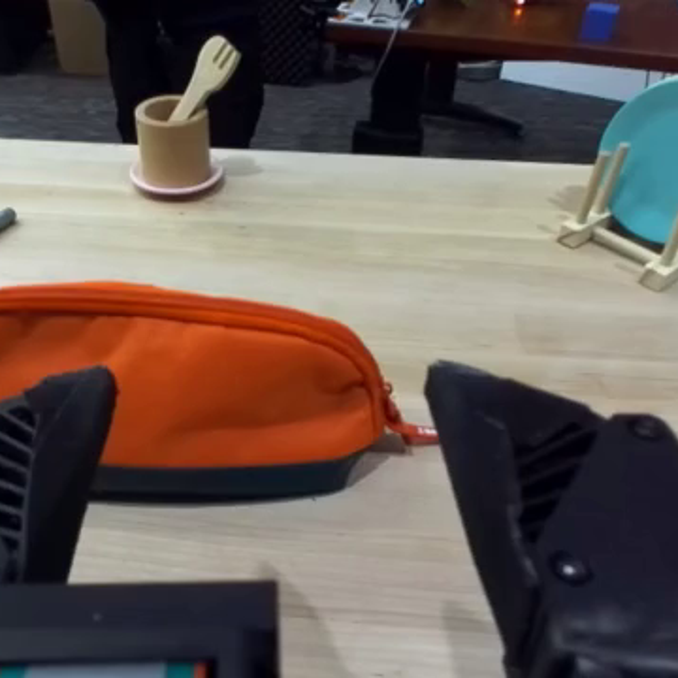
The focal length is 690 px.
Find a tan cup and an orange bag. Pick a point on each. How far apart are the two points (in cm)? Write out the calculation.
Tan cup: at (172, 142), depth ~ 54.7 cm
Orange bag: at (255, 405), depth ~ 31.5 cm
Offset across the image ~ 19.6 cm
Depth offset = 54.7 - 31.5 = 23.2 cm
Distance = sqrt(offset across the image**2 + depth offset**2) = sqrt(19.6**2 + 23.2**2) = 30.4 cm
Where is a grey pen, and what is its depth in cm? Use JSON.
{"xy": [0, 219], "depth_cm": 53.0}
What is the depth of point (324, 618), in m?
0.298
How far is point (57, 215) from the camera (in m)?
0.553
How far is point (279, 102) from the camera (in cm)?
280.0
